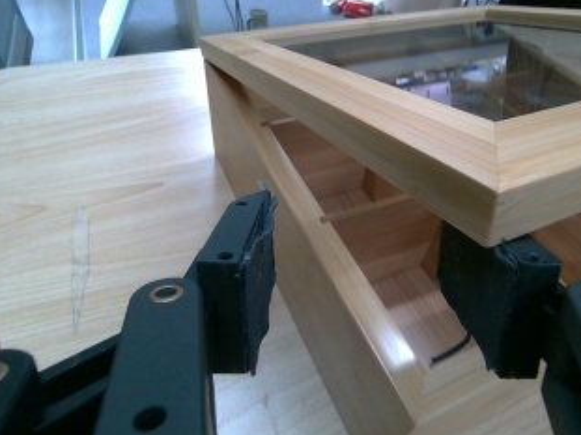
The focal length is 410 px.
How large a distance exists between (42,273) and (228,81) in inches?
5.77

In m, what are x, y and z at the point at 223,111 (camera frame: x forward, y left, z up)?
(0.241, 0.039, 0.062)

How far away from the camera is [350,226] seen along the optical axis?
0.18 meters

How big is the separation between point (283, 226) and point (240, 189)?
7.5cm

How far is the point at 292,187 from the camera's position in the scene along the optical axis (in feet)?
0.57

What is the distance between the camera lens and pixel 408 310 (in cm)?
21.3

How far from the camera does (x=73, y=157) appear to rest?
0.29m

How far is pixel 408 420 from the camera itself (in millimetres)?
114

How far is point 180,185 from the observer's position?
10.96 inches

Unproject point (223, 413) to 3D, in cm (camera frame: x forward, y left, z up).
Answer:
(18.0, 2.9, -8.6)

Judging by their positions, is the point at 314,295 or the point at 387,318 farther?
the point at 314,295

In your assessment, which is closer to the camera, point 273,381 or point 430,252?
point 273,381

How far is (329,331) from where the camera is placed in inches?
6.30

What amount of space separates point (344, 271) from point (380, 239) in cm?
6.1

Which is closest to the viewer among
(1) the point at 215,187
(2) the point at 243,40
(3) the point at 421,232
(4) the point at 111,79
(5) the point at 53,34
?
(3) the point at 421,232

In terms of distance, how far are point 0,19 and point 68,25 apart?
52.0 centimetres

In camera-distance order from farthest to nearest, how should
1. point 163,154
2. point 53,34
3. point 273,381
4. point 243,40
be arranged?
point 53,34 > point 163,154 > point 243,40 > point 273,381

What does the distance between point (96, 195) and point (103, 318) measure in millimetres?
94

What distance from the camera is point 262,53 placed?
197 millimetres

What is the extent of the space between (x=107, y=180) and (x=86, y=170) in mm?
18

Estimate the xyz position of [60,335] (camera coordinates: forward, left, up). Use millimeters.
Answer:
(203, 111, -57)

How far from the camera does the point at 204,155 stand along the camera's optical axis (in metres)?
0.30

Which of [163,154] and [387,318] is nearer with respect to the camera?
[387,318]
